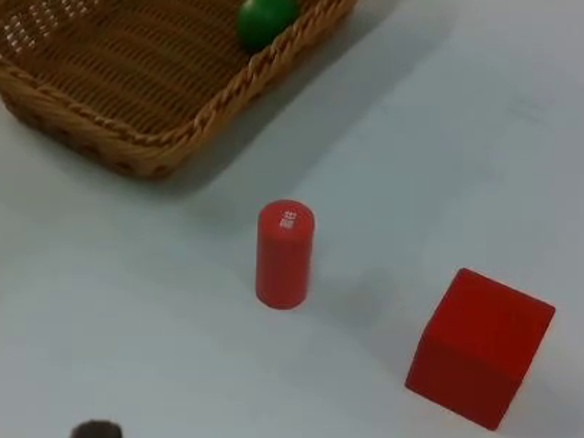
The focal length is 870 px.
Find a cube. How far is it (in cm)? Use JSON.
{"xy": [479, 347], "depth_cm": 40.1}
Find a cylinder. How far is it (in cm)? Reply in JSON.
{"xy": [286, 252], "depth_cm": 44.4}
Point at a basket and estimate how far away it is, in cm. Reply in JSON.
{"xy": [78, 127], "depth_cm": 49.6}
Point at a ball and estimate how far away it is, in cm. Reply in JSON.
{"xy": [268, 16], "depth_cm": 57.9}
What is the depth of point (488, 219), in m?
0.52
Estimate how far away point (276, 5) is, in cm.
58.2
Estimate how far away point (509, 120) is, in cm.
57.9
